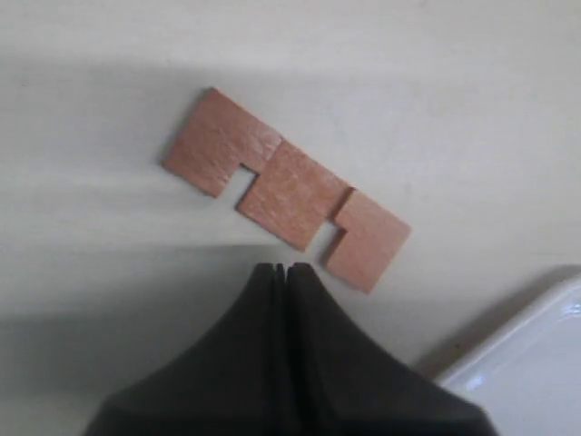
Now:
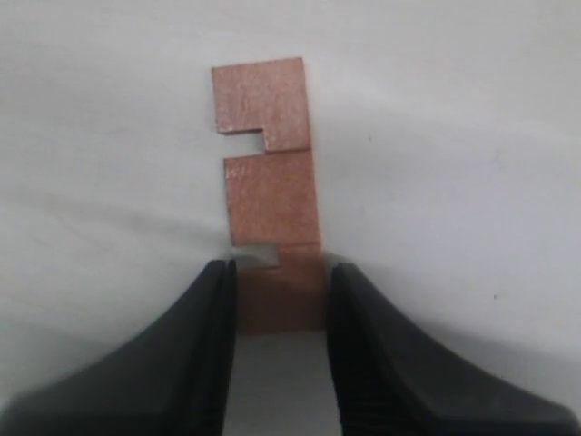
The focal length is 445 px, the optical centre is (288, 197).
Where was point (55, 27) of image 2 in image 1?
out of view
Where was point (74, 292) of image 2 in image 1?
out of view
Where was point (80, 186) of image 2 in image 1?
out of view
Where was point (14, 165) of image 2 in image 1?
out of view
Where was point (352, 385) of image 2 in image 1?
on the gripper
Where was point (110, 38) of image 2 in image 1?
out of view
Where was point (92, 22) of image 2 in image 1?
out of view
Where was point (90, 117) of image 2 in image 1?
out of view
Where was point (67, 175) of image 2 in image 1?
out of view
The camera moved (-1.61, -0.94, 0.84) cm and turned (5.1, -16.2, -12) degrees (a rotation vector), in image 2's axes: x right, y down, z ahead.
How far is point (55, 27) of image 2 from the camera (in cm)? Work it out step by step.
Same point in image 1: out of view, so can't triangulate
Depth by eye ≈ 12.7 cm
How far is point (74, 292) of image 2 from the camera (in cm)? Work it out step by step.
Same point in image 1: out of view, so can't triangulate
Depth by eye ≈ 13.0 cm
